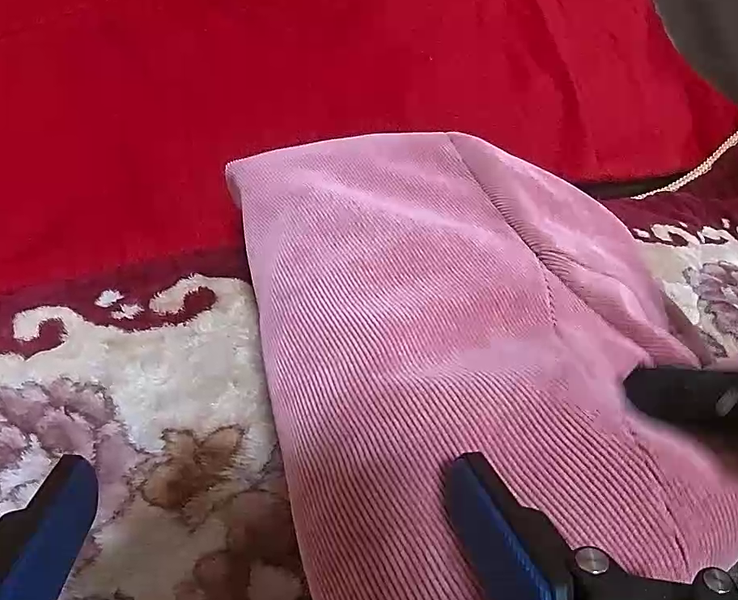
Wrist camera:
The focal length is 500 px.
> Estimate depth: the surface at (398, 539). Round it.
11 cm
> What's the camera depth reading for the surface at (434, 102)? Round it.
41 cm
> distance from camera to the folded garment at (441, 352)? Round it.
16 cm
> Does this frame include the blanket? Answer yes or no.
yes
